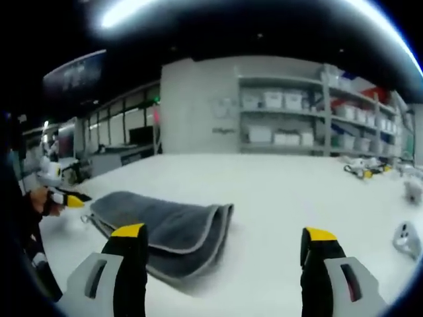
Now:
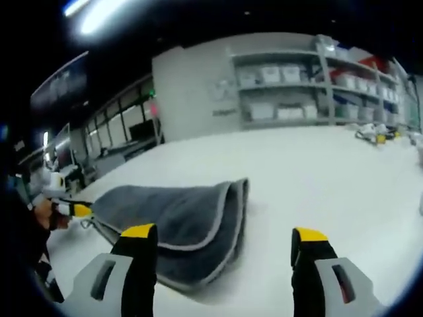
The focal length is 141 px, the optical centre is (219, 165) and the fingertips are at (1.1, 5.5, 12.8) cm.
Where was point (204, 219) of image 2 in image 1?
[195, 232]
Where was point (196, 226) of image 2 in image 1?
[188, 236]
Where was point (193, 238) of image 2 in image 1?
[185, 245]
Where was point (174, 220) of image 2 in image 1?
[171, 229]
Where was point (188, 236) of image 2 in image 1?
[181, 242]
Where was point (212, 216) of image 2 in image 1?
[201, 230]
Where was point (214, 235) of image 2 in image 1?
[202, 244]
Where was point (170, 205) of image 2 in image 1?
[168, 217]
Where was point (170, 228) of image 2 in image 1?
[167, 235]
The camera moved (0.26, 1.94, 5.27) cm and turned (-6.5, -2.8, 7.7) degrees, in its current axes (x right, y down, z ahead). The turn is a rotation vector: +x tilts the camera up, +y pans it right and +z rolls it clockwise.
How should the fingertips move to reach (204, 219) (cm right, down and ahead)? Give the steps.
In image 1: (195, 232)
Lens distortion: small
Without the rotation = (195, 232) rotated by (6.5, 2.8, -7.7) degrees = (211, 215)
Disparity in x = 211 - 204 = 7 px, too small to triangulate
Depth ~ 15.9 cm
Right of the camera ~ -1.8 cm
Down from the camera ~ 6.5 cm
From the fingertips = (right, down, depth) - fingertips = (-1.8, 6.5, 15.9) - (1.1, 5.5, 12.8) = (-2.9, 1.0, 3.1) cm
Is that point where the fingertips would close? no
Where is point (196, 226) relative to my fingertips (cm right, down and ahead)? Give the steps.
In image 1: (188, 236)
Lens distortion: too large to triangulate
Depth ~ 15.1 cm
Right of the camera ~ -2.7 cm
Down from the camera ~ 7.1 cm
From the fingertips = (right, down, depth) - fingertips = (-2.7, 7.1, 15.1) - (1.1, 5.5, 12.8) = (-3.8, 1.6, 2.3) cm
Is that point where the fingertips would close? no
